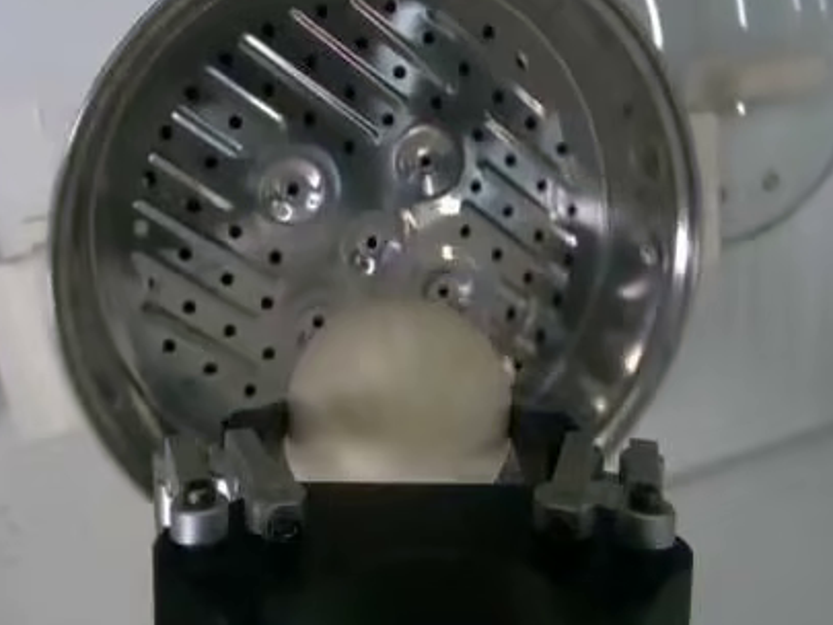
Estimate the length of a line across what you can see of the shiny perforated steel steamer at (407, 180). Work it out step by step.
Physical span ≈ 28.1 cm
Edges: (53, 217), (690, 152)
Span in pixels = √((690 - 53)² + (217 - 152)²) = 640 px
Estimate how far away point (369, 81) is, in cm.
34.0
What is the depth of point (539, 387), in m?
0.389
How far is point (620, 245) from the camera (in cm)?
37.1
